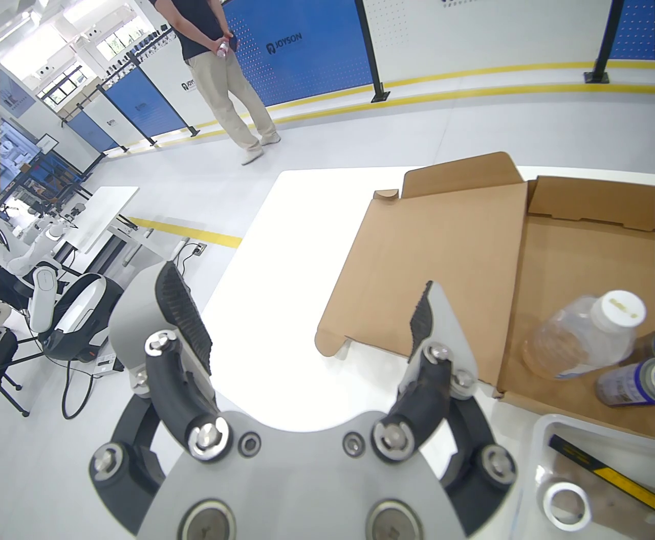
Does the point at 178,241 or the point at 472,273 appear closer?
the point at 472,273

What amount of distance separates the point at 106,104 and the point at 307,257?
17.852ft

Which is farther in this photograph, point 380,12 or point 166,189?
point 166,189

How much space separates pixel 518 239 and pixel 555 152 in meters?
1.520

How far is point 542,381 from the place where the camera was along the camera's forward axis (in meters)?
0.294

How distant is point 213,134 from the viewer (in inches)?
124.88

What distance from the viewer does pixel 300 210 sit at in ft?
2.034

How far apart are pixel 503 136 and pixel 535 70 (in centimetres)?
71.5

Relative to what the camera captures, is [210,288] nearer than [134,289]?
No

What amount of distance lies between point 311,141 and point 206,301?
1635 mm

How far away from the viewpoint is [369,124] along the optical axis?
197.6cm

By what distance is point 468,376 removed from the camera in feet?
0.268

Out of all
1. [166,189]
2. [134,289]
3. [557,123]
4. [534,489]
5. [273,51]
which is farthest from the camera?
[166,189]

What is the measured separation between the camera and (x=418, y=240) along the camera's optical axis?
0.425m

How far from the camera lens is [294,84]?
2.416 metres

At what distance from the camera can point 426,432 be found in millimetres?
64

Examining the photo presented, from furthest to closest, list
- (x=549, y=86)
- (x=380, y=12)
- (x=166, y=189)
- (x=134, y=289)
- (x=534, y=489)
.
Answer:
1. (x=166, y=189)
2. (x=380, y=12)
3. (x=549, y=86)
4. (x=534, y=489)
5. (x=134, y=289)

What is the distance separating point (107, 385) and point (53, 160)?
497.8cm

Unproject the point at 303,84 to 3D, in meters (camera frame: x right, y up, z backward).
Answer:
(-0.062, 1.875, -2.377)

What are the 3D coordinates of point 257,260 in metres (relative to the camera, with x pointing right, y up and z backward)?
(-0.130, 0.029, -0.605)

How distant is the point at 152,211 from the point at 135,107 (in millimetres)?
2177

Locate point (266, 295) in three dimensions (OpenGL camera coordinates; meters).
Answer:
(-0.095, -0.052, -0.543)

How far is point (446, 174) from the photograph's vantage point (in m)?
0.416
